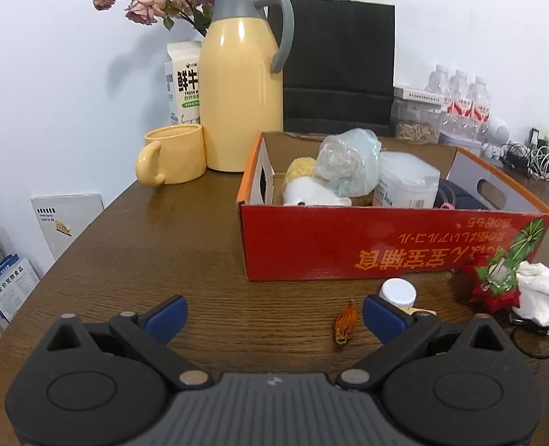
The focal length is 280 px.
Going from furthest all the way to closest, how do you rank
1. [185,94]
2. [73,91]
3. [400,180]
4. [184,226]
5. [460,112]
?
1. [73,91]
2. [460,112]
3. [185,94]
4. [184,226]
5. [400,180]

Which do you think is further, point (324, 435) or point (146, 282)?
point (146, 282)

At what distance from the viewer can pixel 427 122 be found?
49.3 centimetres

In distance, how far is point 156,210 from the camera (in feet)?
1.117

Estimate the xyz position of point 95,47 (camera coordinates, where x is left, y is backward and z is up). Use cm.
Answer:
(50.5, -53.9, 49.9)

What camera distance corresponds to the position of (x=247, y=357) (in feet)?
0.539

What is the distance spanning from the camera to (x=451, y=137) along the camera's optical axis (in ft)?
1.641

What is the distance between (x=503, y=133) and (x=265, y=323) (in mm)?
771

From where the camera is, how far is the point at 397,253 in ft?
0.672

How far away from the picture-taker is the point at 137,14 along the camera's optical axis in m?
0.322

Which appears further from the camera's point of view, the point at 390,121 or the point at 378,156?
the point at 390,121

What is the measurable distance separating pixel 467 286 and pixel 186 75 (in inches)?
20.72

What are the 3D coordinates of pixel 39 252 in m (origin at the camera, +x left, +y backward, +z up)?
(1.114, -0.947, -0.133)

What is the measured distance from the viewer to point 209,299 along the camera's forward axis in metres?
0.209

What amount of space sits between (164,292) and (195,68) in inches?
16.30

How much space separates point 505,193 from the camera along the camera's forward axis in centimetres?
26.7

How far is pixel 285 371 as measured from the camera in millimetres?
154

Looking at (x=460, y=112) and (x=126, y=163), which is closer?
(x=460, y=112)

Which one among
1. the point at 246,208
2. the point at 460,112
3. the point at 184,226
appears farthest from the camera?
the point at 460,112

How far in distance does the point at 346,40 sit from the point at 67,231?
1109mm

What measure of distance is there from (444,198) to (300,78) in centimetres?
36.4

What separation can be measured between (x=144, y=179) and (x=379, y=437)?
0.388m

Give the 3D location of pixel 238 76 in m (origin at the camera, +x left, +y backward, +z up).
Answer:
(0.053, -0.363, 0.215)
